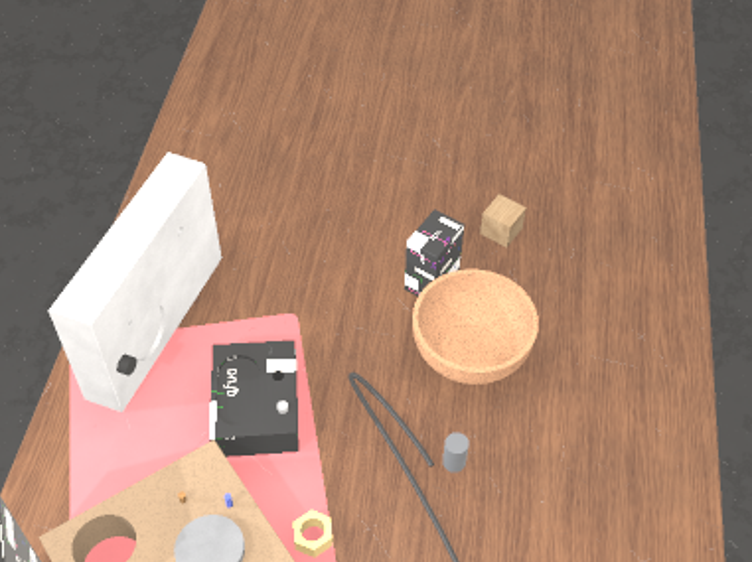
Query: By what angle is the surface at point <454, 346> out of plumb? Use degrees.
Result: 89
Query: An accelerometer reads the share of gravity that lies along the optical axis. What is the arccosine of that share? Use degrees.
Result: 37
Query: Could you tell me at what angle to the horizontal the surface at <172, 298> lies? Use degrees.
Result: 90
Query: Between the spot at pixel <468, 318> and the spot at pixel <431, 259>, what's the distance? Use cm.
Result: 7.8
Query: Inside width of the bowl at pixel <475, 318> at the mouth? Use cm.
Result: 11.1
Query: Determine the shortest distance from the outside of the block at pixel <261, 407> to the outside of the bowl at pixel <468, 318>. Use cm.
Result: 11.3
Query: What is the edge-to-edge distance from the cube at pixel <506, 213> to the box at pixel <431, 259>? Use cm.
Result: 5.9
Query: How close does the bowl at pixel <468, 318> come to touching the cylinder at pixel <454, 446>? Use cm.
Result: 5.3
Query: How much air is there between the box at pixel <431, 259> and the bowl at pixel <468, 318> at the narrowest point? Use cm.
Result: 0.8
